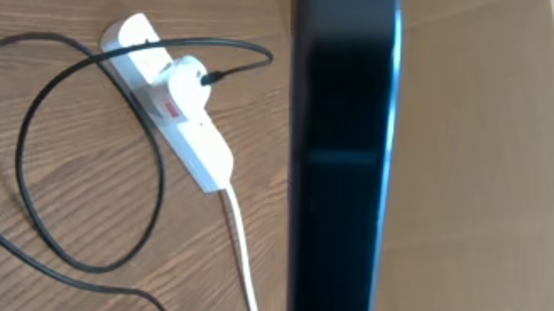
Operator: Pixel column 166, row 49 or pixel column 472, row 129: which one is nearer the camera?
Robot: Pixel column 166, row 49.
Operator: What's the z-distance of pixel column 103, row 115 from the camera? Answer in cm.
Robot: 50.5 cm.
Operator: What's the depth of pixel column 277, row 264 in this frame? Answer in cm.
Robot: 75.4 cm.
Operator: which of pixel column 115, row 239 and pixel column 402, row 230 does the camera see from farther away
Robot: Pixel column 402, row 230.
